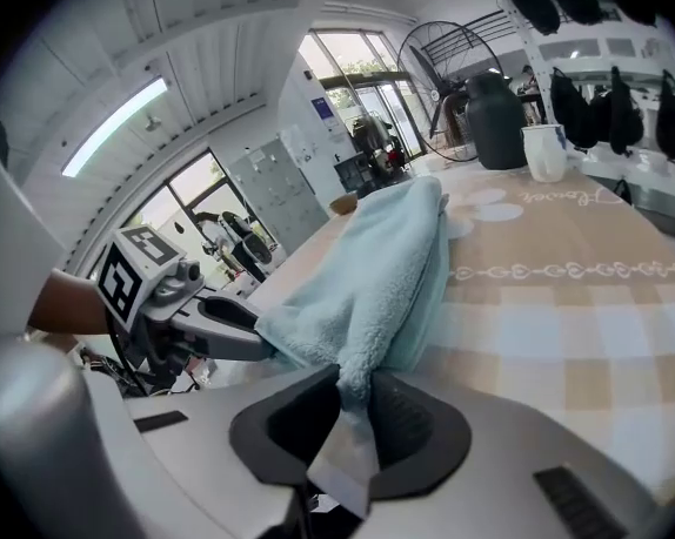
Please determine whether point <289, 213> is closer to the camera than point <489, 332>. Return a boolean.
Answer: False
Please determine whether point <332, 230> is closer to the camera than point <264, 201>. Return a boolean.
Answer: True
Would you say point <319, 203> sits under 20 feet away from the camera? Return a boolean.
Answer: True
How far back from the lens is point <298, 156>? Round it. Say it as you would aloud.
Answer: Nine feet.
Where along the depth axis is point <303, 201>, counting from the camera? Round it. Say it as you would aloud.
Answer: Nine feet.
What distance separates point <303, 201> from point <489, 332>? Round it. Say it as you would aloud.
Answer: Ten feet.
